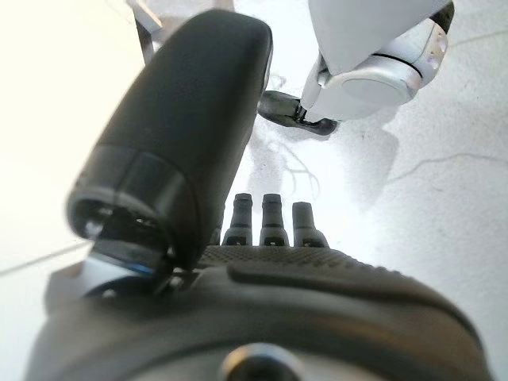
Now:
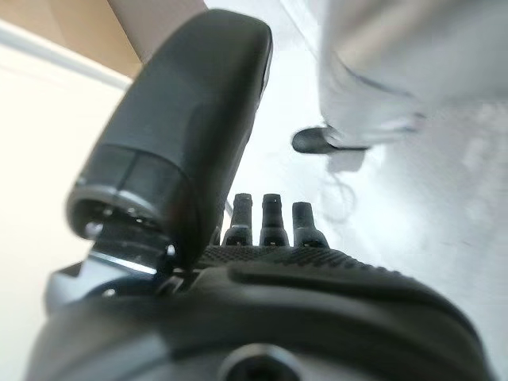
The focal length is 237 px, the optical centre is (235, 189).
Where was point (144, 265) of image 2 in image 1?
moved
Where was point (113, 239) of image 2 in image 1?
on the gripper
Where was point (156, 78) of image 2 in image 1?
on the gripper
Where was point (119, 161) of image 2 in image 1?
on the gripper
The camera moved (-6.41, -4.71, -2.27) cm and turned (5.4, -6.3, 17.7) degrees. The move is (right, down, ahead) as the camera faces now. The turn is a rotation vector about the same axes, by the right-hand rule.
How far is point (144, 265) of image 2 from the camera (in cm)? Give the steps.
Match in image 1: it moved, so can't triangulate
Depth by eye ≈ 5.4 cm
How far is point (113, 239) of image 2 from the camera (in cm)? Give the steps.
Match in image 1: it moves with the camera, so can't triangulate
Depth by eye ≈ 5.5 cm
